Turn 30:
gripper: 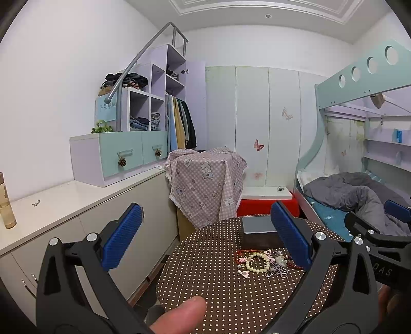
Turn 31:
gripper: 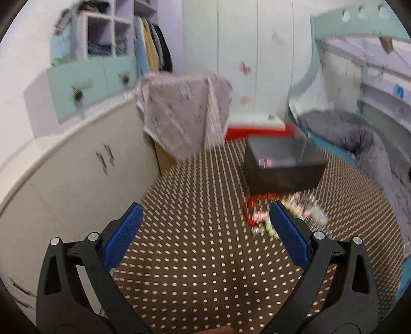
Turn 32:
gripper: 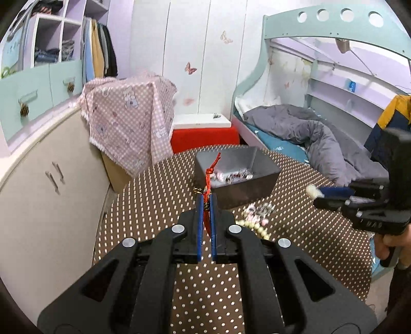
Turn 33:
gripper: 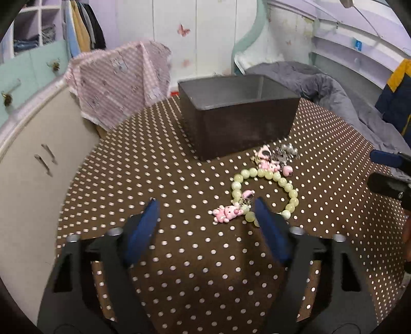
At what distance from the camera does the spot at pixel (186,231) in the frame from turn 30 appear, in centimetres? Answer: It's about 133 cm away.
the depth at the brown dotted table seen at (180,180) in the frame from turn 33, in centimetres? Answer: About 16 cm.
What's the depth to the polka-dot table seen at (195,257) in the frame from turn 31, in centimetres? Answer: The camera is 17 cm from the polka-dot table seen at (195,257) in the frame from turn 31.
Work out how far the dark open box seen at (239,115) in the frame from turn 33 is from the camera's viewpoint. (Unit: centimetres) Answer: Maybe 15 cm.
